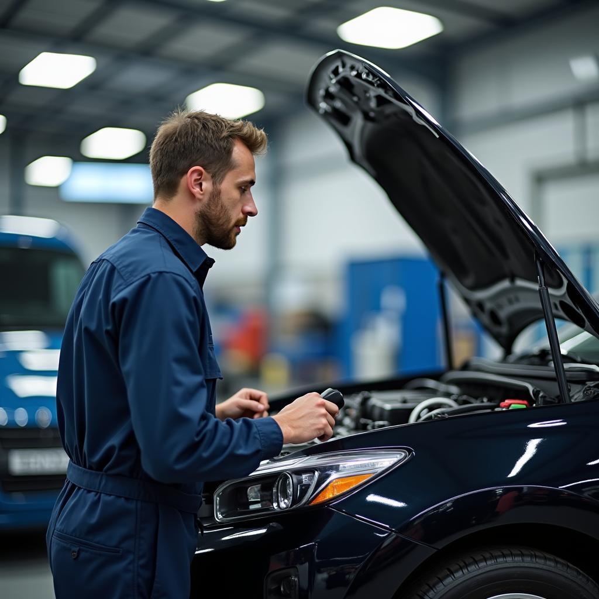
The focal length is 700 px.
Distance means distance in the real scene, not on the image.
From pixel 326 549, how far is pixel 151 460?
50 cm

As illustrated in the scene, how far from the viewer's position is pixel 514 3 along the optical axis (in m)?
8.42

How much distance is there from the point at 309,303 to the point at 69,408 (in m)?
11.8

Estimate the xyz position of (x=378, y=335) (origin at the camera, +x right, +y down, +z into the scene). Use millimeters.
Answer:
(1099, 502, 9812)

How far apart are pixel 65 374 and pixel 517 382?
4.91ft

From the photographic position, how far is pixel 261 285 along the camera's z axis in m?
15.2

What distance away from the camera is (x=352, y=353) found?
10.4m

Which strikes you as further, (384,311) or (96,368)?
(384,311)

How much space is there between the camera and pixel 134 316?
55.1 inches

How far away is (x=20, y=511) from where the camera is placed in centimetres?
351

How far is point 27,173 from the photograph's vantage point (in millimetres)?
17750

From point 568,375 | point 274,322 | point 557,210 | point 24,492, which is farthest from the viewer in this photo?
point 274,322

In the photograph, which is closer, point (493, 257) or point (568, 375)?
point (568, 375)

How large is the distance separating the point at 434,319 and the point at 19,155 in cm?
1177

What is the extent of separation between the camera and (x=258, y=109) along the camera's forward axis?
1309 cm

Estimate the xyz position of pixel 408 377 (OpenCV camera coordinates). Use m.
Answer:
(0.50, 0.36, 3.25)

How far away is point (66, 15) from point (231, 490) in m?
8.08

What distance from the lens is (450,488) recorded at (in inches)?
64.8

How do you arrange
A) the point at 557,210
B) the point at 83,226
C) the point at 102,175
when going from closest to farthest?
the point at 557,210 → the point at 102,175 → the point at 83,226

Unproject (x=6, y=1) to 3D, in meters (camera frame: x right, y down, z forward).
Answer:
(-3.33, -3.39, 7.98)

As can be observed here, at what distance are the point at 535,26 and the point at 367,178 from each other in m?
3.81

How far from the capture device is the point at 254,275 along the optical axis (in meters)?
15.6

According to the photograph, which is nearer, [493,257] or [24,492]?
[493,257]
